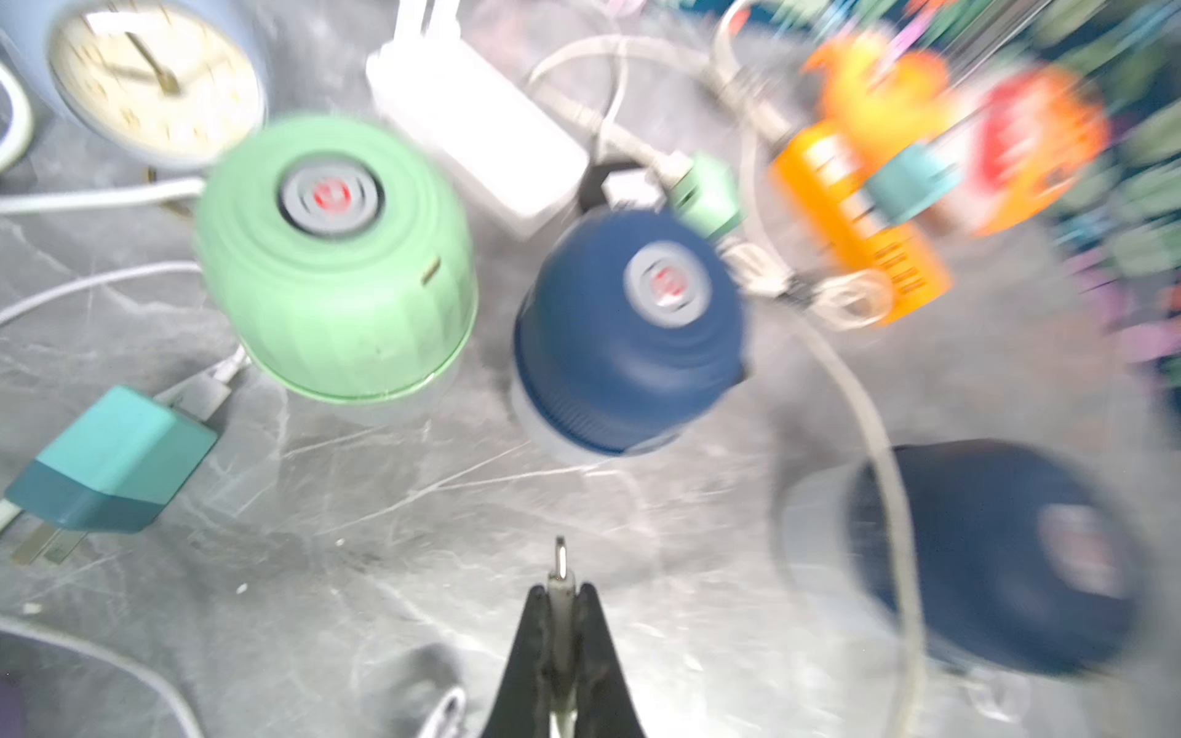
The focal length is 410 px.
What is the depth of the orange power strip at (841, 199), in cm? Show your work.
Real span ≈ 15.6 cm
Edge pixels: (795, 137), (922, 305)
Span in the image = sqrt((922 - 795)^2 + (305 - 137)^2) = 211 px
Distance = focal length * real span / span in the image = 410 * 15.6 / 211 = 30.3 cm
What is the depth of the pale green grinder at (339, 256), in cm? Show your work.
Real span ≈ 8.2 cm
Edge pixels: (283, 385), (394, 135)
Span in the image = sqrt((394 - 283)^2 + (385 - 135)^2) = 274 px
Distance = focal length * real span / span in the image = 410 * 8.2 / 274 = 12.3 cm
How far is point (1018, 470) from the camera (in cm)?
15.8
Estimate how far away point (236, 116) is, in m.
0.202
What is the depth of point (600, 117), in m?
0.323
